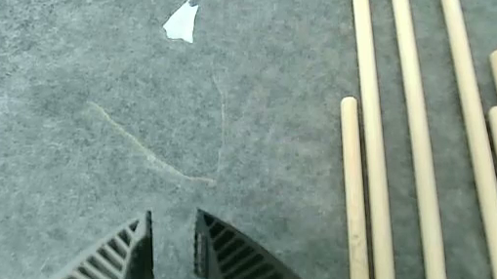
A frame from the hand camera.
How wide must the gripper open to fit around the white scrap at (x=182, y=22)? A rough figure will do. Write numbers in words.

One centimetre

How long would a straight line from the loose chopsticks at (x=375, y=162) to the white scrap at (x=182, y=22) be? A rough figure will do. Write numbers in words.

Nine centimetres

how far away is the loose chopsticks at (x=375, y=162) from the camera in this shot
A rough figure will do. Write numbers in words.

Sixteen centimetres

